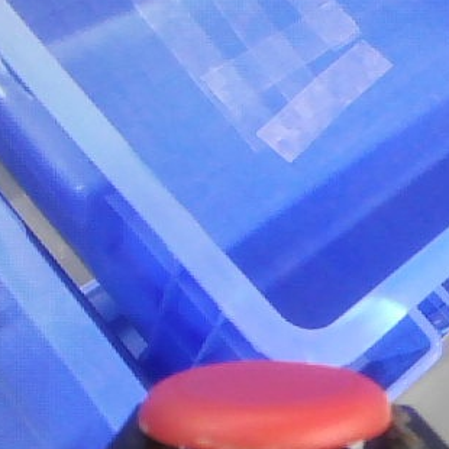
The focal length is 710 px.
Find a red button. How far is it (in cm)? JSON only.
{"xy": [261, 425], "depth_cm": 8.3}
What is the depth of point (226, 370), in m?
0.104
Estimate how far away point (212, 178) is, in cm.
45.4
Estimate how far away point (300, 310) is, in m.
0.441
